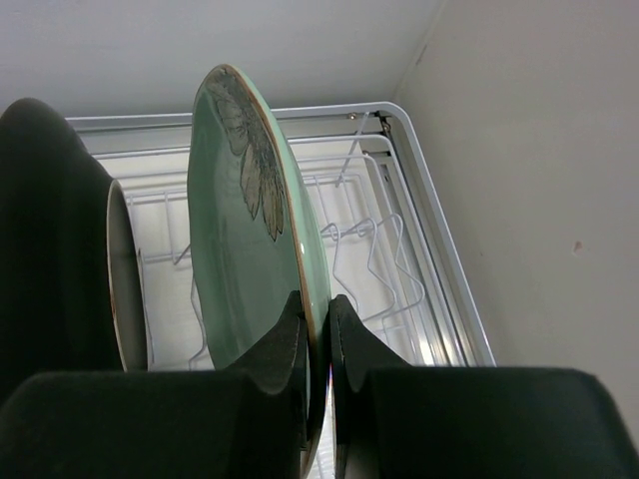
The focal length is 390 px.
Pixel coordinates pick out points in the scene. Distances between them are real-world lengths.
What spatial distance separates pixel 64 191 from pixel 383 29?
36.5cm

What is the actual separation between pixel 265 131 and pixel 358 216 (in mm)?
299

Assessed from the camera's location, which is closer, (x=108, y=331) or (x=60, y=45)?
(x=108, y=331)

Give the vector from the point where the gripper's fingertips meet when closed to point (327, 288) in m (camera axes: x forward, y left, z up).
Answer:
(-0.021, -0.003, 0.007)

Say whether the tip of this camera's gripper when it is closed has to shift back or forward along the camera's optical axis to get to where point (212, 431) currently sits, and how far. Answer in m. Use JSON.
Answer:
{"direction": "back", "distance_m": 0.115}

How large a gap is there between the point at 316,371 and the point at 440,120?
40.0cm

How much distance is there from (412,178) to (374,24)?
6.68 inches

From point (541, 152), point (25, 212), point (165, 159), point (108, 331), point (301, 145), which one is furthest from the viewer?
point (301, 145)

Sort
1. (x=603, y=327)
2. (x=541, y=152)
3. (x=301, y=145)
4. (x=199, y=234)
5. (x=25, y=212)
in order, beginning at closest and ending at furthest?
(x=25, y=212)
(x=199, y=234)
(x=603, y=327)
(x=541, y=152)
(x=301, y=145)

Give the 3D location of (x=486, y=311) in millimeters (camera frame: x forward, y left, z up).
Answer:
(416, -170, -72)

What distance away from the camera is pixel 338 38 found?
0.41 m

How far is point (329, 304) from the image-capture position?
12.5cm

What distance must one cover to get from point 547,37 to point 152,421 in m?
0.37

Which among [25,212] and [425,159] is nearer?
[25,212]

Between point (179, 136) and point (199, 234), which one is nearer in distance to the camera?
point (199, 234)

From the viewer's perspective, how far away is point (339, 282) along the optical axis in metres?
0.40

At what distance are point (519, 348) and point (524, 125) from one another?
0.21 m

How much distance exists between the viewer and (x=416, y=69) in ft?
1.53

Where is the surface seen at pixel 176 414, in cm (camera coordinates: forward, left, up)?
(3.2, 1.2, -1.4)

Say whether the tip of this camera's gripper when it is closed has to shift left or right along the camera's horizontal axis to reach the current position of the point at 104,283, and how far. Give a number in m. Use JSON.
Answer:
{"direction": "left", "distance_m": 0.096}

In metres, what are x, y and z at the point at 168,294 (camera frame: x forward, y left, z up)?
(0.359, 0.146, -0.046)

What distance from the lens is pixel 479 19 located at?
360mm

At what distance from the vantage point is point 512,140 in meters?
0.35

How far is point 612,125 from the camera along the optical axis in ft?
0.87

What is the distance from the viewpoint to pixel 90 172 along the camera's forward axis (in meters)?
0.20

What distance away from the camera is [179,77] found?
0.40 m

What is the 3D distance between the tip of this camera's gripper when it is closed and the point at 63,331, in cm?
10.0
